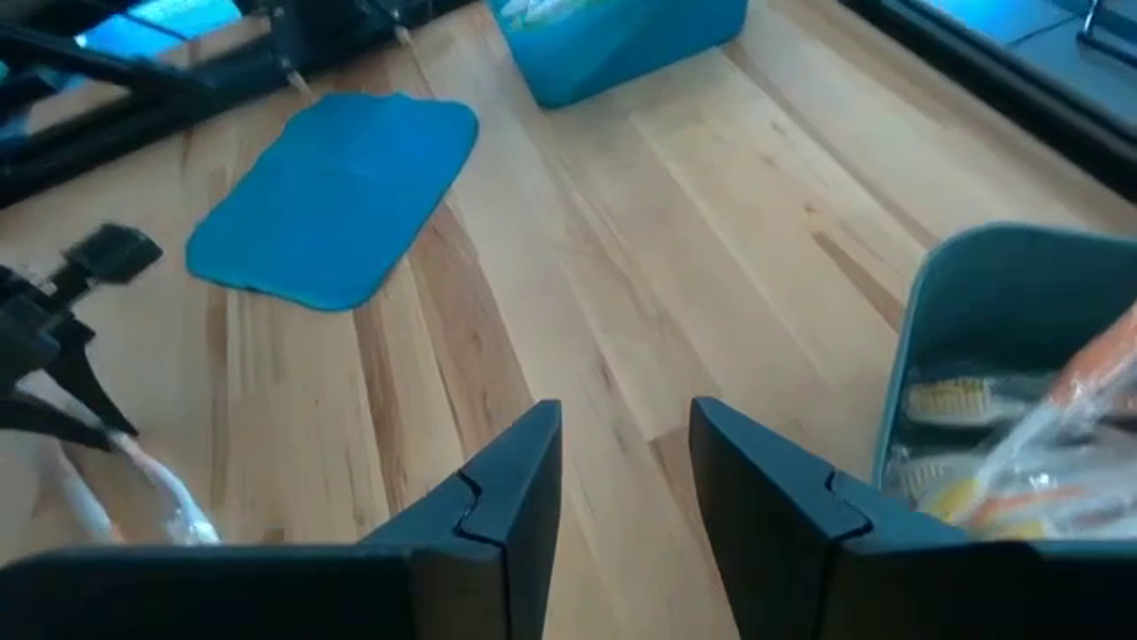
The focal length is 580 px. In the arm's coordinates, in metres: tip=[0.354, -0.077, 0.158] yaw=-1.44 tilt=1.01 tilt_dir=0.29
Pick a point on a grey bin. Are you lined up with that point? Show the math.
Grey bin: at (1013, 356)
Spot straight below the gripper: (707, 592)
Error right in the image ≈ 0.143 m
Error up in the image ≈ 0.083 m
Image right, in the arm's axes = (cos(yaw), sin(yaw)) = (cos(-1.44), sin(-1.44)) = (0.130, -0.991)
Image up, in the arm's axes = (-sin(yaw), cos(yaw)) = (0.991, 0.130)
Move = error right × image right + error up × image up = 0.143 × (0.130, -0.991) + 0.083 × (0.991, 0.130) = (0.101, -0.131) m
Goal = tip + move = (0.354, -0.077) + (0.101, -0.131) = (0.455, -0.208) m
Distance to move = √(0.101² + (-0.131)²) = 0.165 m
Lined up (within 0.02 m)? 0.165 ≥ 0.02, so no
